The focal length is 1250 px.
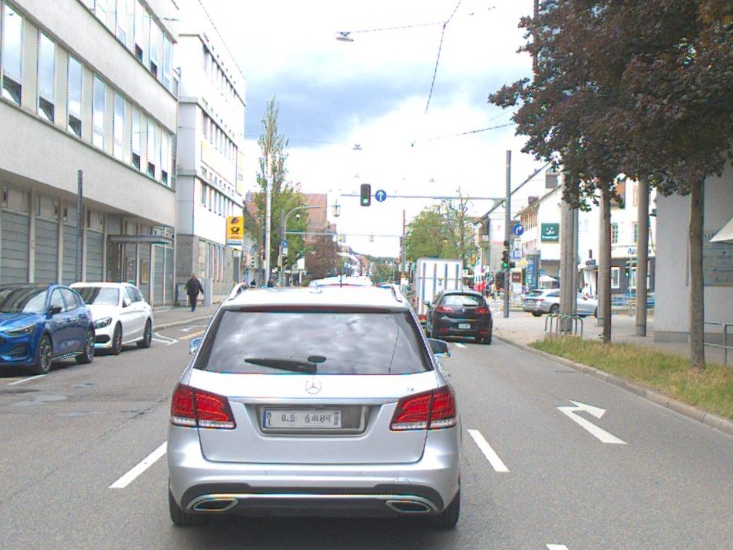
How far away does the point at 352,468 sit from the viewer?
6.85 meters

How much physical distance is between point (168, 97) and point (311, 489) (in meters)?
49.0

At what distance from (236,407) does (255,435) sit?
179 millimetres

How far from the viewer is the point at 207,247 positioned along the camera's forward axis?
68.6m

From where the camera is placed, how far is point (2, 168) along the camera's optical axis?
2994 centimetres

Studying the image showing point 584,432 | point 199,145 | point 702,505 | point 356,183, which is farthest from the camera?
point 199,145

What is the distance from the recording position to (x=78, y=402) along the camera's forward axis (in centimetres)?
1594

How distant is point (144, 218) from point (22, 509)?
42.4 m

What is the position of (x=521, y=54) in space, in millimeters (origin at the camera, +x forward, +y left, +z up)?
(31076, -3847, 5215)

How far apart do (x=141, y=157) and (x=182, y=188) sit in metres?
14.5

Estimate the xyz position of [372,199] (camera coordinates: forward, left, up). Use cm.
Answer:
(6052, -26, 345)

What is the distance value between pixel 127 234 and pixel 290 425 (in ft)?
134

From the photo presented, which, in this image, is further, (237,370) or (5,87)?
(5,87)

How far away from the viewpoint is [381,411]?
6.96 meters

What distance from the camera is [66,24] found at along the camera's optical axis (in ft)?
118

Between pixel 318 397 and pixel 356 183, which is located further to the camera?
pixel 356 183

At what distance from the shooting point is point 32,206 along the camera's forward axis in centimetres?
3609

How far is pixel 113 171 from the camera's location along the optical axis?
42740 millimetres

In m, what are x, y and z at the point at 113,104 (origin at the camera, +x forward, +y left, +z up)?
(43.34, 8.79, 5.63)

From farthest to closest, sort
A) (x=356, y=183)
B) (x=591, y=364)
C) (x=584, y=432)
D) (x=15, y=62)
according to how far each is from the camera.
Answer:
(x=356, y=183) > (x=15, y=62) > (x=591, y=364) > (x=584, y=432)

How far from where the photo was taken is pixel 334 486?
677 centimetres

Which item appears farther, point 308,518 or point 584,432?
point 584,432

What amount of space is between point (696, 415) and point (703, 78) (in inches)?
224
